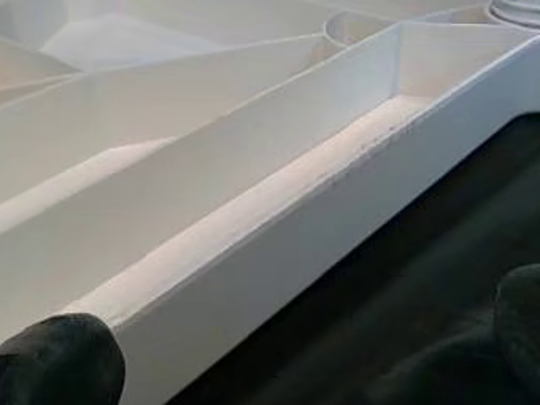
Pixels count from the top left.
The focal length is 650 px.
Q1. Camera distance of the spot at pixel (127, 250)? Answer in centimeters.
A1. around 18.5cm

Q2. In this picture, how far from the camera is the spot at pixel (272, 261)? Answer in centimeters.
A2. around 17.4cm

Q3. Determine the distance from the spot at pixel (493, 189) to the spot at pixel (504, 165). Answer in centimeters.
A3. around 2.0cm

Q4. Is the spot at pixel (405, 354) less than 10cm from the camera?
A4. no

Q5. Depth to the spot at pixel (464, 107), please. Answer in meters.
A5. around 0.234m

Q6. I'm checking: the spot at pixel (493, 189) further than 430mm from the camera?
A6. no

